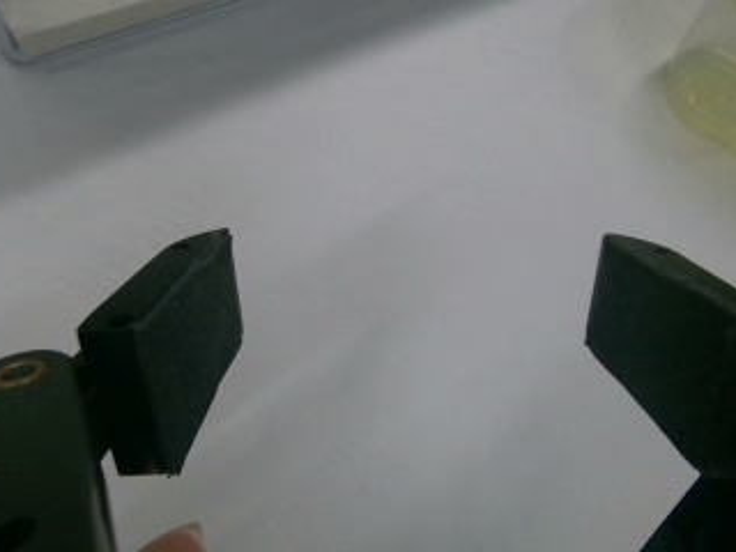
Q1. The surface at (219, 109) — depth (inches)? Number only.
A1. 8.0

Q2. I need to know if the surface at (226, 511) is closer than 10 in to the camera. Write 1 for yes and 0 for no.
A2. 1

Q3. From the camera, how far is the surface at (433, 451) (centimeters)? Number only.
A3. 16.7

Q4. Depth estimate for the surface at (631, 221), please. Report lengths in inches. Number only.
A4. 8.9

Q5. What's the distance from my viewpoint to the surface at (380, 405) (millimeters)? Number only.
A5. 170

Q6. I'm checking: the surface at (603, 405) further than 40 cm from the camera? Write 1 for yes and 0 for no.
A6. 0

